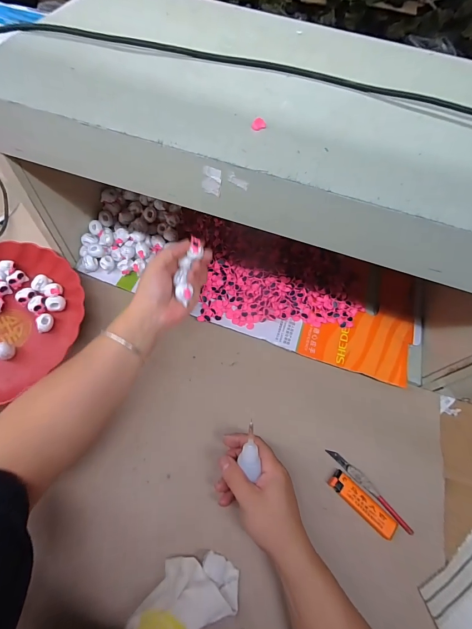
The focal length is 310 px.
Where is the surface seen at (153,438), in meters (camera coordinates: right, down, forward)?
(-0.104, 0.154, 0.398)

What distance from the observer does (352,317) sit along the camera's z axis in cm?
48.9

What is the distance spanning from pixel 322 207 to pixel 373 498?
1.195ft

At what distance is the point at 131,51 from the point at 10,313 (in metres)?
0.380

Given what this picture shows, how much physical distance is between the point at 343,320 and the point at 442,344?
0.142 metres

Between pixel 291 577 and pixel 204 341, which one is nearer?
pixel 291 577

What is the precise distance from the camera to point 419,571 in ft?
1.216

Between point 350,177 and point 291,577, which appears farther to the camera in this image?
point 291,577

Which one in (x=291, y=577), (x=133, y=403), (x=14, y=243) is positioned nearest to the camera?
(x=291, y=577)

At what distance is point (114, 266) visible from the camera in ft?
1.589

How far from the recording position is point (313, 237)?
0.426 metres

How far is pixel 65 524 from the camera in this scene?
0.350 meters

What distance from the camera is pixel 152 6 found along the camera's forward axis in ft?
1.131

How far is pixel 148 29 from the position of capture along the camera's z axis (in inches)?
12.41

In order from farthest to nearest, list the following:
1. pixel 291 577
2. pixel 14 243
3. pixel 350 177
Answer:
pixel 14 243
pixel 291 577
pixel 350 177

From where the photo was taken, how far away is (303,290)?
49.1cm

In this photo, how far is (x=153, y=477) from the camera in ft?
1.248

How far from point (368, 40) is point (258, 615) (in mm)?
657

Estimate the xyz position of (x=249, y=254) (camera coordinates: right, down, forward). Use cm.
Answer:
(2.2, -9.9, 50.7)

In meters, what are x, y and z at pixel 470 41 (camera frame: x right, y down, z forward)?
(0.980, -1.146, 1.282)

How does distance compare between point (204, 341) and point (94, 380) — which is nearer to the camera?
point (94, 380)

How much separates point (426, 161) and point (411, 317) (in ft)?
0.996

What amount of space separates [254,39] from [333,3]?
1.350 m
